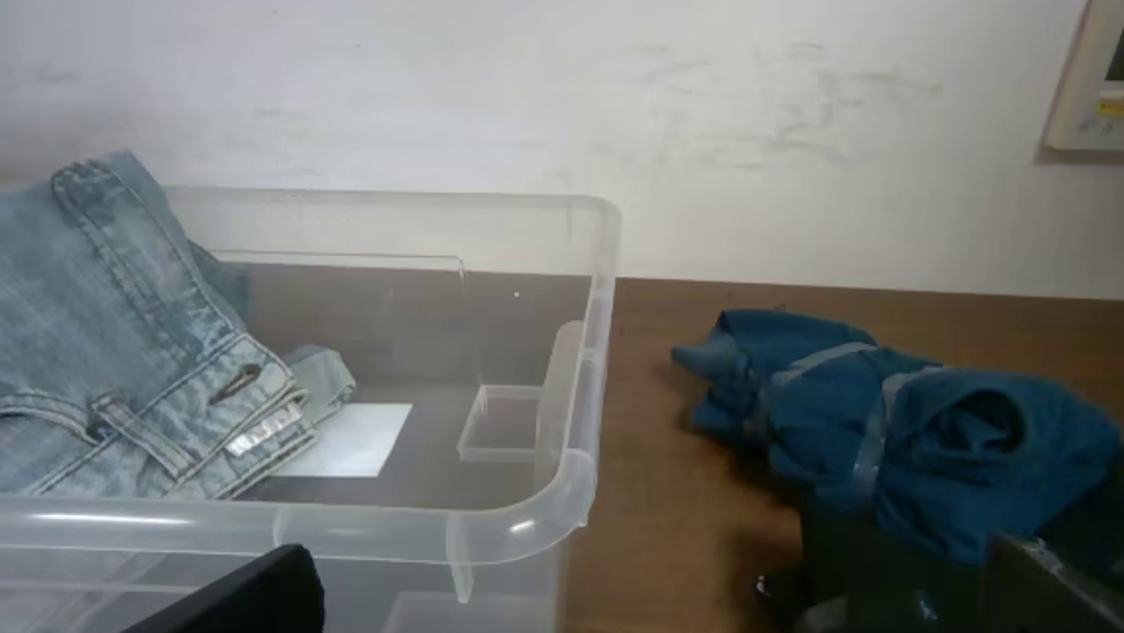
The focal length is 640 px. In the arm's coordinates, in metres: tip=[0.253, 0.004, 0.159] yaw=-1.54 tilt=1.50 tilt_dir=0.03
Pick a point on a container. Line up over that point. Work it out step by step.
Container: pixel (452, 287)
Where the gripper would land: below the image
Gap right in the image: about -0.108 m
Gap up in the image: about 0.306 m
Image right, in the arm's axes = (cos(yaw), sin(yaw)) = (cos(-1.54), sin(-1.54)) = (0.031, -1.000)
Image up, in the arm's axes = (-sin(yaw), cos(yaw)) = (1.000, 0.031)
Move = gap right * image right + gap up * image up = -0.108 * (0.031, -1.000) + 0.306 * (1.000, 0.031) = (0.303, 0.117) m
Target = tip + move = (0.253, 0.004) + (0.303, 0.117) = (0.556, 0.121) m
Distance to move = sqrt(0.303^2 + 0.117^2) = 0.325 m
Lined up before moving (within 0.02 m)? 0.325 >= 0.02, so no
